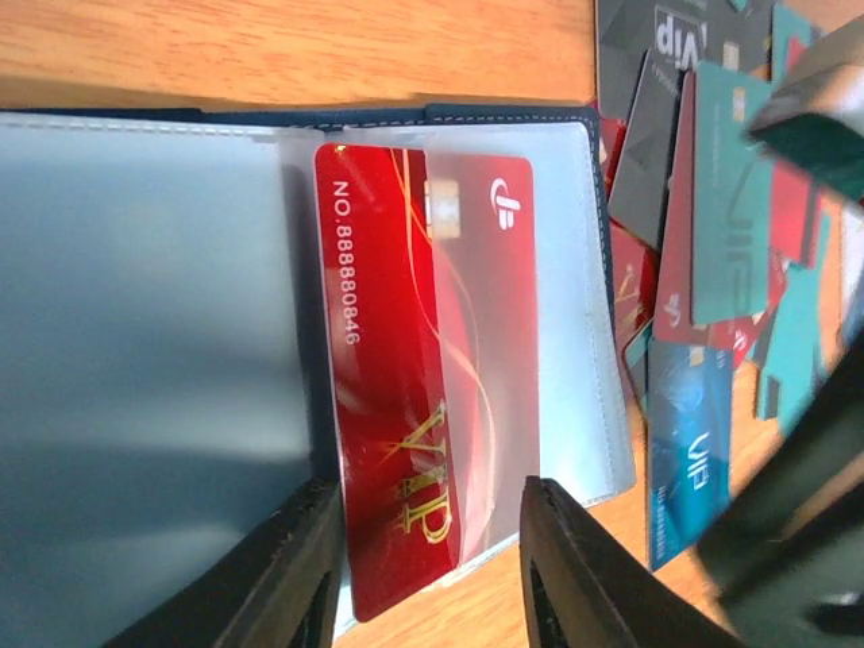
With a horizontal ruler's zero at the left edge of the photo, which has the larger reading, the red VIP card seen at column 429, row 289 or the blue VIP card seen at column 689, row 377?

the blue VIP card

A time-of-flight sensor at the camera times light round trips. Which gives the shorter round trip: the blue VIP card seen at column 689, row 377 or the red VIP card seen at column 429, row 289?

the red VIP card

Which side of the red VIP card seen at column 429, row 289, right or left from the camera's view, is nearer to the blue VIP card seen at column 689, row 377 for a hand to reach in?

right

